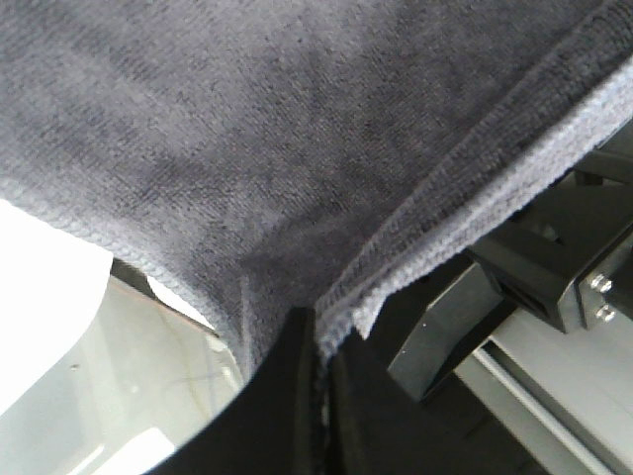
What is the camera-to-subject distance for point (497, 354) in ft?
1.271

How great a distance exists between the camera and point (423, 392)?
37.1cm

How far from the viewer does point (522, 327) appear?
1.215 ft

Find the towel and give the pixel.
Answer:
(298,148)

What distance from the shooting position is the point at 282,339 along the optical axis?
0.098m

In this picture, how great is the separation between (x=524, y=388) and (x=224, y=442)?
36.2 cm

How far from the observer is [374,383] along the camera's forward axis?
3.27 inches

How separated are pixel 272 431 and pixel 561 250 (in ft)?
0.755

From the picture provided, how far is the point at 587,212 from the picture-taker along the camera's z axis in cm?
26.2

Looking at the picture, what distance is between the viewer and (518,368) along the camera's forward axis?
37.2 cm

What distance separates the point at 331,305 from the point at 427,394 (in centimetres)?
30.1

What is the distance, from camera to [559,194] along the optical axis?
0.286 metres

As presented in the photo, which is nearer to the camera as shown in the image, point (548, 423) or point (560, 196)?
point (560, 196)

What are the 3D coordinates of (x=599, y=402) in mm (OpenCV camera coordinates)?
(189, 124, 327)

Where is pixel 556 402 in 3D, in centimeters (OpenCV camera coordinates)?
(17.1, 13.2, 34.9)

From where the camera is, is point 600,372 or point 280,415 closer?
point 280,415

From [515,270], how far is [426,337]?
0.093 m

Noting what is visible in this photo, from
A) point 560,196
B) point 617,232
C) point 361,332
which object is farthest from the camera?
point 560,196
